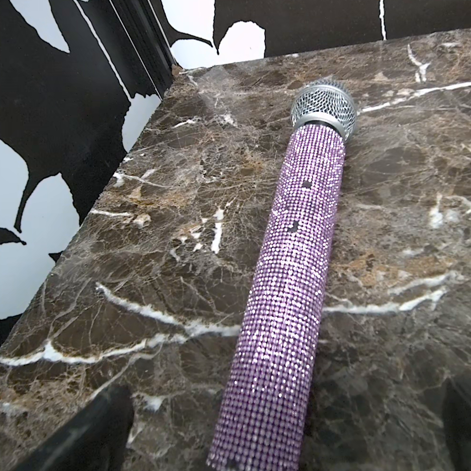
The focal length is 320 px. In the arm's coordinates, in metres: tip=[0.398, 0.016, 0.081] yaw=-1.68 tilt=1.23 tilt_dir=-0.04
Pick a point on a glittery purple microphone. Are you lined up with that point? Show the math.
Glittery purple microphone: pixel (256, 446)
Where the gripper would land, going straight down: (303, 430)
Gap right in the image: about -0.015 m
Gap up in the image: about -0.006 m
Image right, in the arm's axes = (cos(yaw), sin(yaw)) = (cos(-1.68), sin(-1.68)) = (-0.109, -0.994)
Image up, in the arm's axes = (-sin(yaw), cos(yaw)) = (0.994, -0.109)
Move = gap right * image right + gap up * image up = -0.015 * (-0.109, -0.994) + (-0.006) * (0.994, -0.109) = (-0.004, 0.016) m
Goal = tip + move = (0.398, 0.016) + (-0.004, 0.016) = (0.394, 0.032) m
Length of the move = sqrt((-0.004)^2 + 0.016^2) = 0.016 m
Lined up (within 0.02 m)? 0.016 < 0.02, so yes
